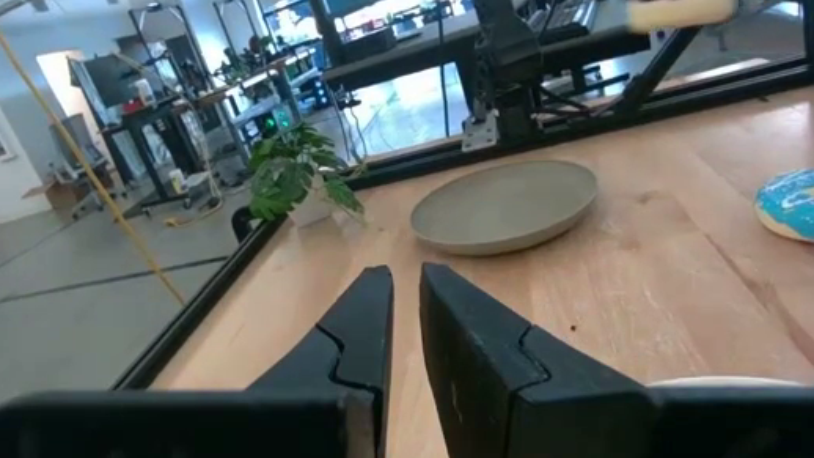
Along the gripper's pointing direction, the blue-iced donut at 805,199 lies ahead of the fingertips by 9.5 inches.
The horizontal offset in the image from the tool tip to the blue-iced donut at 805,199 is 12.4 inches to the right.
